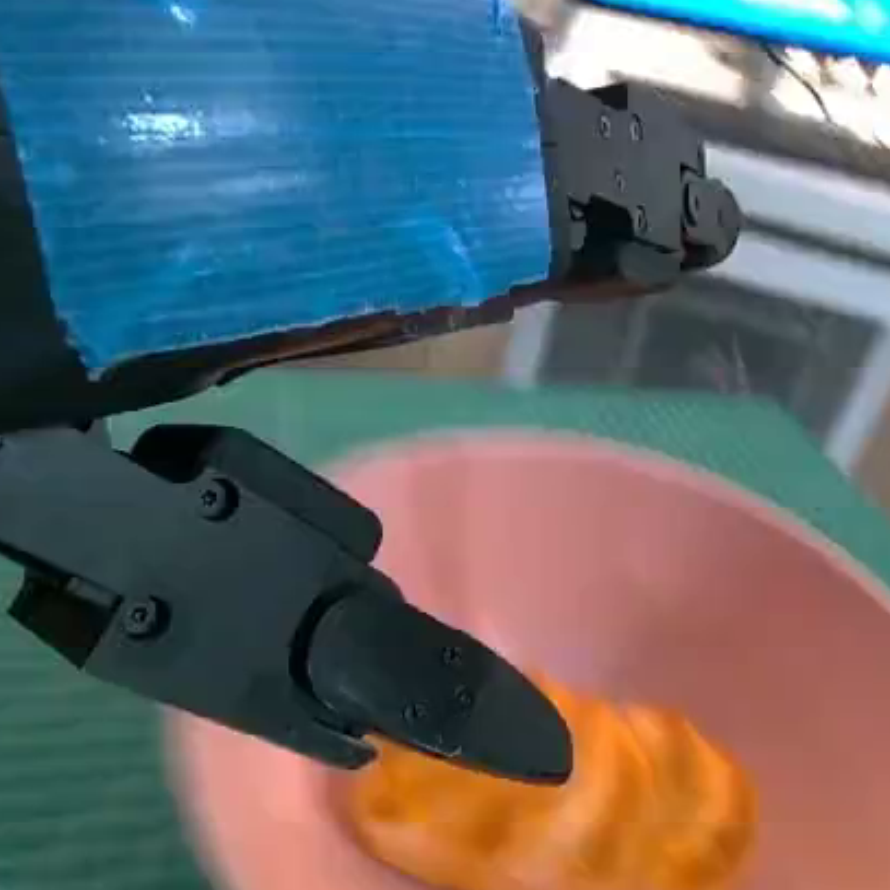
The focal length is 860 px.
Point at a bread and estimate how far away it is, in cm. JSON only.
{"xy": [580, 832], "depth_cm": 21.2}
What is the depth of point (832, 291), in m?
1.063
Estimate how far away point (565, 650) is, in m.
0.298
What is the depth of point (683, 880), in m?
0.216
